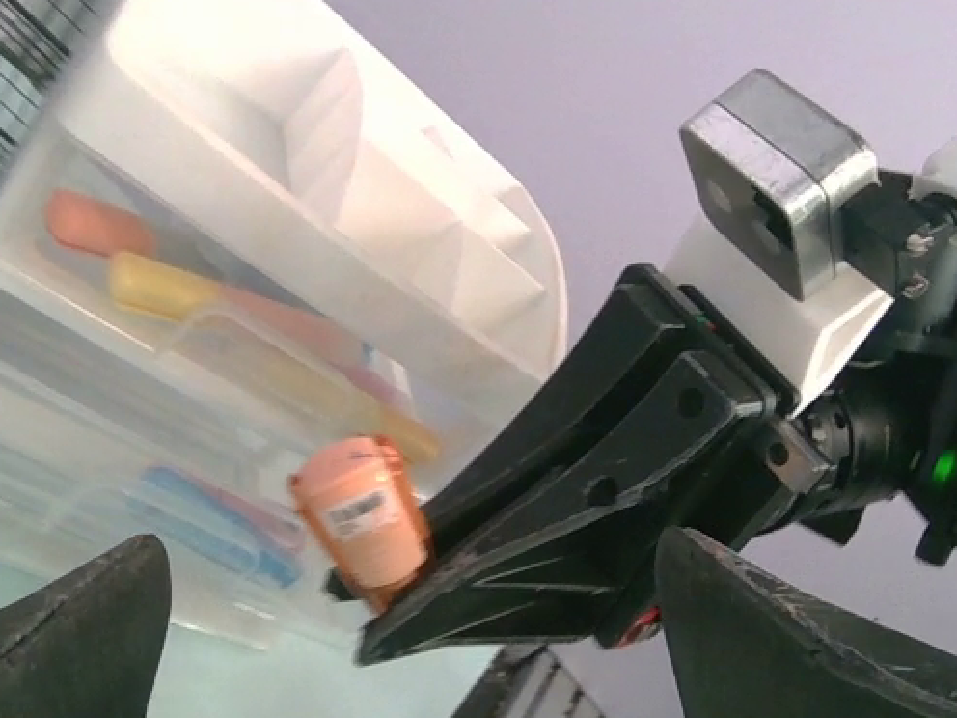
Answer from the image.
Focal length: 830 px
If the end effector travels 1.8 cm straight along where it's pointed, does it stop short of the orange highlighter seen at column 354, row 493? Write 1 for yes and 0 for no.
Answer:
1
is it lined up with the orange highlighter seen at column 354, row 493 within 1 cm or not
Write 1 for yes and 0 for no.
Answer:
0
